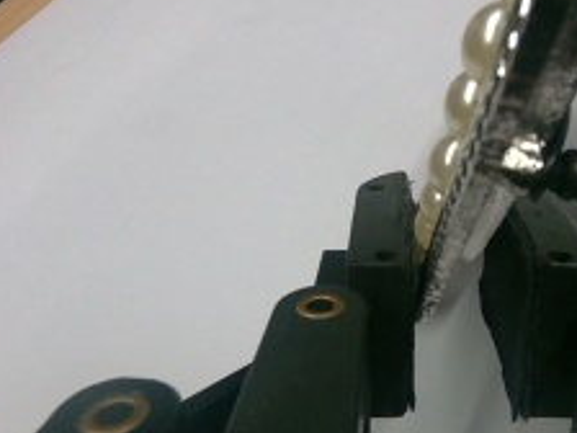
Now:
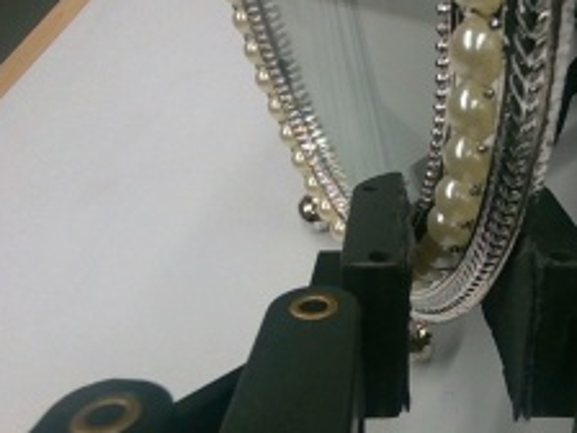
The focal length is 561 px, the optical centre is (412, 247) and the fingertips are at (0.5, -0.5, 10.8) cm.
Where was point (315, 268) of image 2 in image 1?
[495, 231]
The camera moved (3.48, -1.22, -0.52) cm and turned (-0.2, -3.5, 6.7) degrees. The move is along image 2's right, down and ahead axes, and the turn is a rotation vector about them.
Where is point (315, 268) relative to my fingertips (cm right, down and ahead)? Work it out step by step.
Same point in image 1: (495, 231)
Lens distortion: small
With the camera's turn undone = (495, 231) rotated by (0.2, 3.5, -6.7) degrees = (528, 217)
Shift in x = 528 - 315 = 213 px
Pixels from centre = 528 - 412 = 116 px
Depth = (focal length * move right - pixels from centre * move ahead) / shift = (561 * 3.48 - 116 * (-0.52)) / 213 = (1952.28 - (-60.32)) / 213 = 2012.6 / 213 = 9.4 cm
Right of the camera = (x - centre x) * depth / focal length = (315 - 412) * 9.4 / 561 = -1.6 cm
Down from the camera = (y - centre y) * depth / focal length = (268 - 247) * 9.4 / 561 = 0.4 cm
From the fingertips = (right, down, depth) - fingertips = (-1.6, 0.4, 9.4) - (0.5, -0.5, 10.8) = (-2.1, 0.9, -1.4) cm
Between the fingers? maybe
